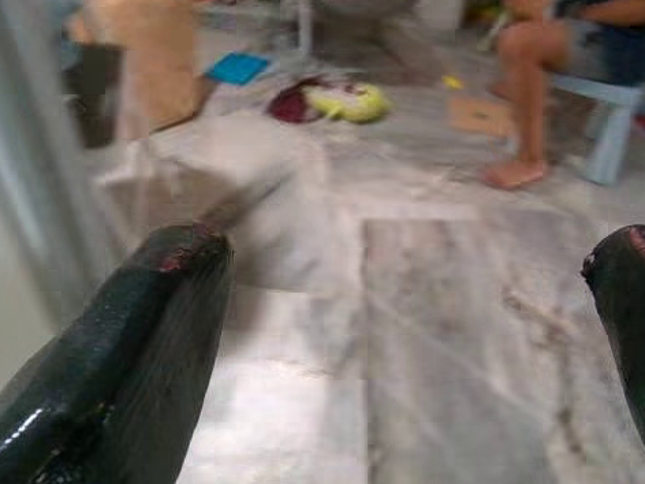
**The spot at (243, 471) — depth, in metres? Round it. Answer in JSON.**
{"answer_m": 0.88}

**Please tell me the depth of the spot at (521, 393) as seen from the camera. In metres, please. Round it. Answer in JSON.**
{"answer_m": 1.00}

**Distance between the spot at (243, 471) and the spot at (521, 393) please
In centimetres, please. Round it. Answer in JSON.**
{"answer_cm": 51}

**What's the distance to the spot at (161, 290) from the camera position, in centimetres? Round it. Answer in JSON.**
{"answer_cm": 7}

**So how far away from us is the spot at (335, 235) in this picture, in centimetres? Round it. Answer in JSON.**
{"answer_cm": 127}

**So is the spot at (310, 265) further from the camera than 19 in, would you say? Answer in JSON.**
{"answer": true}

